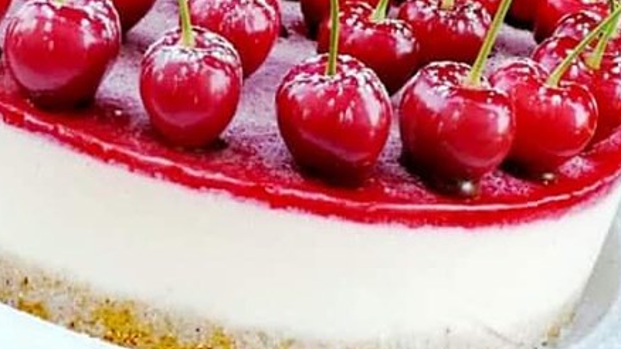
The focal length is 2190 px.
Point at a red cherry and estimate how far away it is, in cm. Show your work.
Pixel: (333, 118)
Opposite edges: (309, 60), (360, 182)
Apparent size = √((360 - 309)² + (182 - 60)²) = 132 px
True size ≈ 3.0 cm
Distance = focal length × true size / apparent size = 2190 × 3.0 / 132 = 49.8 cm
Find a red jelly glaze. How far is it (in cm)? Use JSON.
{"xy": [243, 145], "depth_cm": 52.2}
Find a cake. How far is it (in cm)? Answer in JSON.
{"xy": [194, 209], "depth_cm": 50.5}
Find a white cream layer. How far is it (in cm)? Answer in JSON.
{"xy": [190, 224], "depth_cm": 50.6}
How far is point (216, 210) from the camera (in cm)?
50.4
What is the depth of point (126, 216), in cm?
50.8
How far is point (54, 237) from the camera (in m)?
0.515
